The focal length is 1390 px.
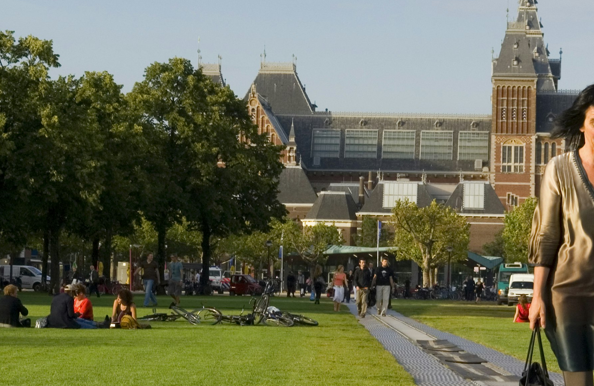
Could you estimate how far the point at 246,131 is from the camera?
68870 millimetres

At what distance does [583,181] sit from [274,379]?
873 centimetres

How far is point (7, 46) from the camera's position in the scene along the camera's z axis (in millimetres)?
59422

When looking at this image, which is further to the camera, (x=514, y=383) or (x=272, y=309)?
(x=272, y=309)

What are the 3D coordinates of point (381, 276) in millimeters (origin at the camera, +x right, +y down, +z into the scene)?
(2588, 2561, 42284)

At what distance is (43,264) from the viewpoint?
6646cm

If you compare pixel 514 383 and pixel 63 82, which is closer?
pixel 514 383

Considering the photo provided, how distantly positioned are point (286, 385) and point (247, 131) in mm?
54693

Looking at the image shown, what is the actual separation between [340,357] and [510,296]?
4937 centimetres

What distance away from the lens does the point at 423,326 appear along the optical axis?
33962mm

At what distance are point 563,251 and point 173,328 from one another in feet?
72.8

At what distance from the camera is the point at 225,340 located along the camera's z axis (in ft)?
77.9

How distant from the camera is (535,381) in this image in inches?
283

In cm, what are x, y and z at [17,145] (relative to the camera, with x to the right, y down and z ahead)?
(-1154, -198, 5769)

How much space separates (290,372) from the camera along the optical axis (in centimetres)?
1641

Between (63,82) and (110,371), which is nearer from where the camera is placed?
(110,371)

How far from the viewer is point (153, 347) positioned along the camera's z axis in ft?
68.8

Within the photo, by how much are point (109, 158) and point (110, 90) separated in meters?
6.32

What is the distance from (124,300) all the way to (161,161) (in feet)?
125

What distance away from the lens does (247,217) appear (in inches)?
2705

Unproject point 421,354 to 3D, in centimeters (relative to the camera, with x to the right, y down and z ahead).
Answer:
(193, 250, 2143)

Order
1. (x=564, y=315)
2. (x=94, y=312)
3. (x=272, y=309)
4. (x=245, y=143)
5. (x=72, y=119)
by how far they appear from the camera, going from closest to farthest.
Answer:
(x=564, y=315), (x=272, y=309), (x=94, y=312), (x=72, y=119), (x=245, y=143)

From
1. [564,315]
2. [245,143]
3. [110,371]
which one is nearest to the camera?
[564,315]
